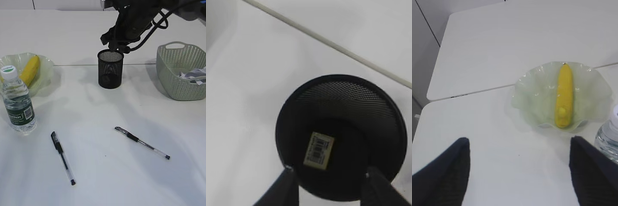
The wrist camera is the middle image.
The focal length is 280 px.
What is the longest dimension of the eraser seen at (319, 149)?
About 3.2 cm
Please work out how wide the eraser seen at (319, 149) is.
About 2.2 cm
How far off is the eraser seen at (319, 149) from whoever took this picture?
About 26.4 cm
